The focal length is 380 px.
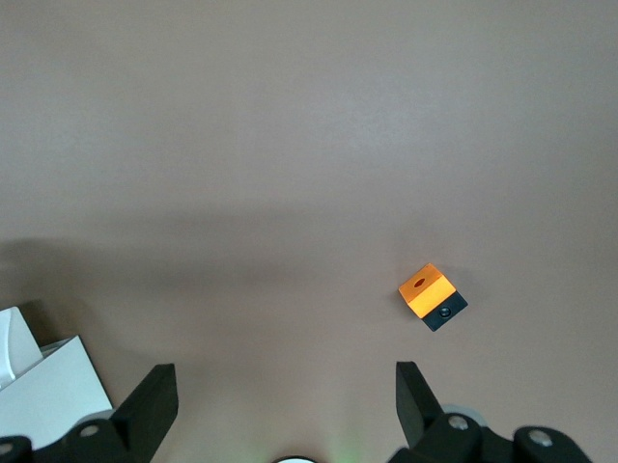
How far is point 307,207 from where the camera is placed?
63.2cm

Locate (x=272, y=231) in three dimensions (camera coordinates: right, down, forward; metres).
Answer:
(-0.066, -0.002, 0.641)

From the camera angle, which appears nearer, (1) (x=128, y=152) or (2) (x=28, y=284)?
(1) (x=128, y=152)

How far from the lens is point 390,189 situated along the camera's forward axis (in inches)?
24.53

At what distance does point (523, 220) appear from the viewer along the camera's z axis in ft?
2.06

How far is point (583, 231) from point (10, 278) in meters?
1.01

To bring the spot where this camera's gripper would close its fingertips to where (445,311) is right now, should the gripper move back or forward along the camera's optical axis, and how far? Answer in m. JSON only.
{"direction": "forward", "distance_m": 0.420}

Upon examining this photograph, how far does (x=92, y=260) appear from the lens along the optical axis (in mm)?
658

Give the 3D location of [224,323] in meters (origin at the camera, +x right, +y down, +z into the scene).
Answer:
(-0.157, 0.164, 0.677)

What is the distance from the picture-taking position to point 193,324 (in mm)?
678

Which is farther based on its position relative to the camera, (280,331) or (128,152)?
(280,331)

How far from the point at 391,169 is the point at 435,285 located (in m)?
0.20

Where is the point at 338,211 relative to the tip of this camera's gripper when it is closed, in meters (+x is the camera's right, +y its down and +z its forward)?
(0.056, -0.096, 0.469)

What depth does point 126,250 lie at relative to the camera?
65.3 centimetres

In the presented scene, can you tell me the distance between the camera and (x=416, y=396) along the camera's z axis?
0.399ft

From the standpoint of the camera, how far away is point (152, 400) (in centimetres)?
12.6

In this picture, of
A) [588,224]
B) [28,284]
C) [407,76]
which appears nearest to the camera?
[407,76]

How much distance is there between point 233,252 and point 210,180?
128 millimetres

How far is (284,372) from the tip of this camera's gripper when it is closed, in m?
0.57

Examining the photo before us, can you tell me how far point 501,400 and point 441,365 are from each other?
0.458ft

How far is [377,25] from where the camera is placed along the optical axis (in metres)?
0.57

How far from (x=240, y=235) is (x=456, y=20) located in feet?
1.58

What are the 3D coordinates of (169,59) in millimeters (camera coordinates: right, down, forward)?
(-225, -276, 588)

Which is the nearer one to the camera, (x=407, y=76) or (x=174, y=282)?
(x=407, y=76)

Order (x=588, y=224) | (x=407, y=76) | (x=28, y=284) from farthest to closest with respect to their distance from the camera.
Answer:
(x=28, y=284) > (x=588, y=224) > (x=407, y=76)

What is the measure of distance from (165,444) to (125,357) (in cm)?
19.8

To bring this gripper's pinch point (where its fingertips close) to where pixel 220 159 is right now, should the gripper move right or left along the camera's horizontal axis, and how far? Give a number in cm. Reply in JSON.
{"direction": "left", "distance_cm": 13.9}
